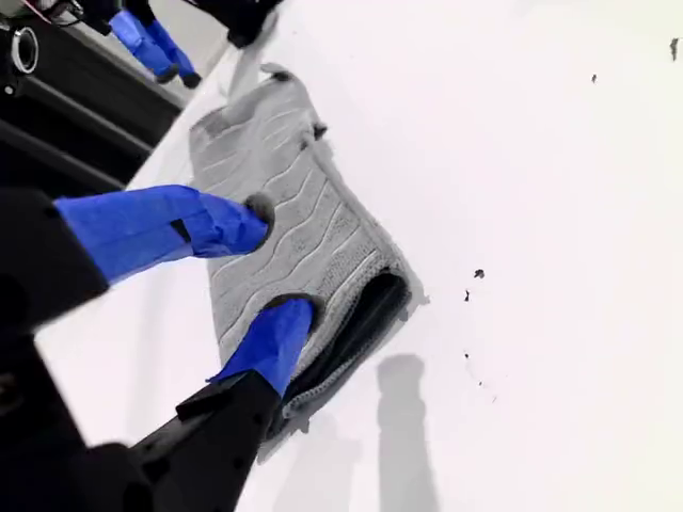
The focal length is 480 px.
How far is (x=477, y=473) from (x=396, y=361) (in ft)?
0.167

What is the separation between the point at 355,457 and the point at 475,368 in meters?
0.055

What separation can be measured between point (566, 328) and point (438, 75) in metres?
0.161

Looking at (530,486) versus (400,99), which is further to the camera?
(400,99)

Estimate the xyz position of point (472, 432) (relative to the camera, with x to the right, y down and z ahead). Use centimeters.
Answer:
(3.8, 5.4, 14.7)

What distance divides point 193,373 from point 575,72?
26.6 cm

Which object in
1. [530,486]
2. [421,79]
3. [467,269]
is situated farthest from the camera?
[421,79]

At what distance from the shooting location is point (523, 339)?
0.491ft

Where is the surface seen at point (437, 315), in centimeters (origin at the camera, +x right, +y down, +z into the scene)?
(3.4, 2.2, 17.8)

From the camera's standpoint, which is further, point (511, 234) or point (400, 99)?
point (400, 99)

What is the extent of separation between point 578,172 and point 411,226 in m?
0.071

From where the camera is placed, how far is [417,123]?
24.7 centimetres

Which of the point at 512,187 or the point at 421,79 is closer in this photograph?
the point at 512,187

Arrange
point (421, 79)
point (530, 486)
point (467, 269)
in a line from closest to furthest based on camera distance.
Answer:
point (530, 486) → point (467, 269) → point (421, 79)

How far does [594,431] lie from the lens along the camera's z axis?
0.408 feet

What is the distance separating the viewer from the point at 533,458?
5.17 inches

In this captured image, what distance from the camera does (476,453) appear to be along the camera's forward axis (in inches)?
5.60

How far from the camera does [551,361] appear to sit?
141 mm

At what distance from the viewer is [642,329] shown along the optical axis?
129 millimetres

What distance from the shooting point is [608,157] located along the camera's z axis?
0.160 m

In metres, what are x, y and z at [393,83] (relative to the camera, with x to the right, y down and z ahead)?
(0.028, -0.101, 0.284)

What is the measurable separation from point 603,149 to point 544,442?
97mm

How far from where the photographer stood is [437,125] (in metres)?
0.234
